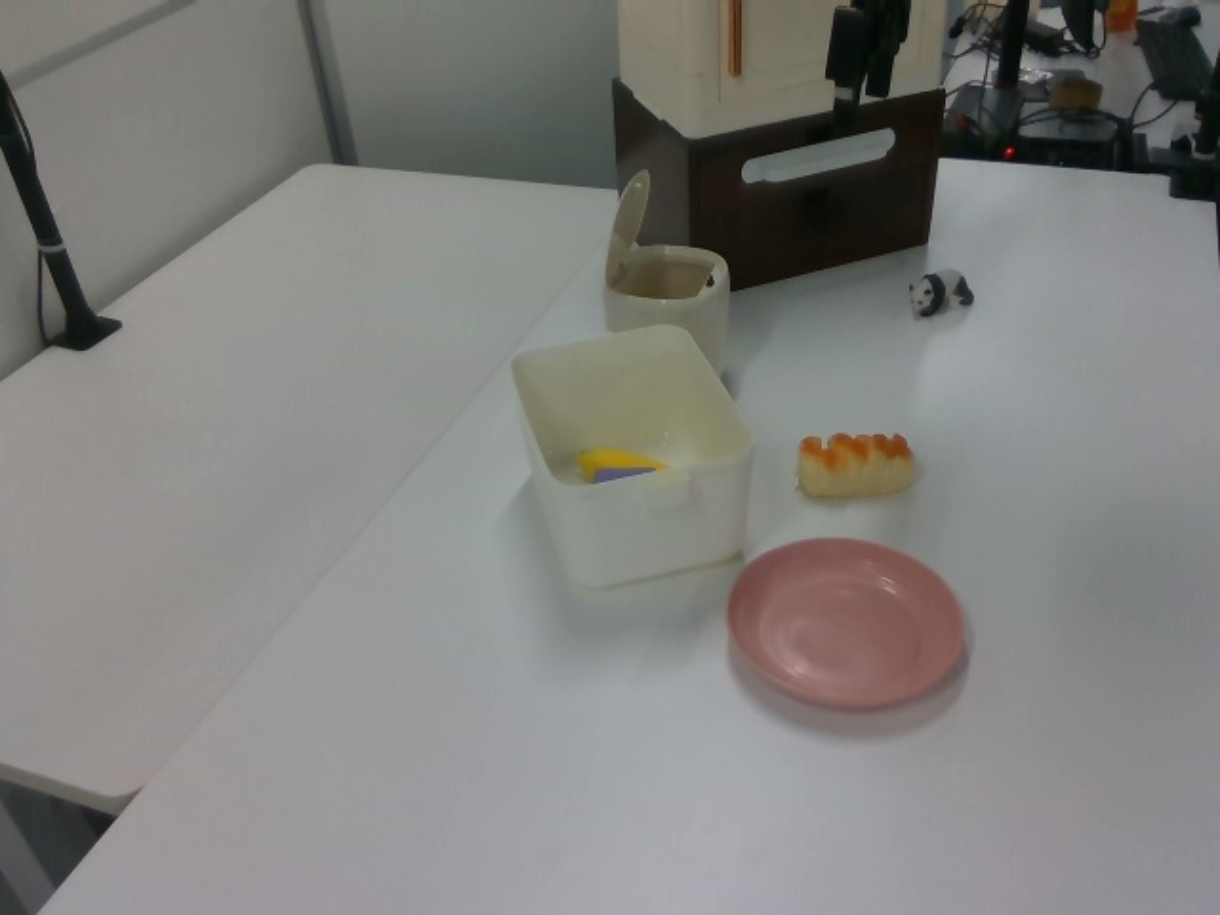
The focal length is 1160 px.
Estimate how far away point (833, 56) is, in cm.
99.7
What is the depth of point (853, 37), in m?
0.982
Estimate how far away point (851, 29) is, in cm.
98.1
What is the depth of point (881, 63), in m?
1.095
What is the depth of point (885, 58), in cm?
109.2
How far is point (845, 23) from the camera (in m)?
0.981
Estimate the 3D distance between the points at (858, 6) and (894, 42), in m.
0.084
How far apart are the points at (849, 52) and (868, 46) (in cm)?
4.7
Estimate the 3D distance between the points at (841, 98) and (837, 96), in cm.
0.4
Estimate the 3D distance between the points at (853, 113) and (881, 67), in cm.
9.4
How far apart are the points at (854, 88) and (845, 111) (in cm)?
2.1
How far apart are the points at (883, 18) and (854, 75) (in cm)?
6.1
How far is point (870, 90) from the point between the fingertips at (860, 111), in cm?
4.5
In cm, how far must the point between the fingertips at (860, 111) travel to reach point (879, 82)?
4.6
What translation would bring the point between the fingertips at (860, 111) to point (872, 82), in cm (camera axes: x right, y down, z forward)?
1.6, -3.5, 2.6
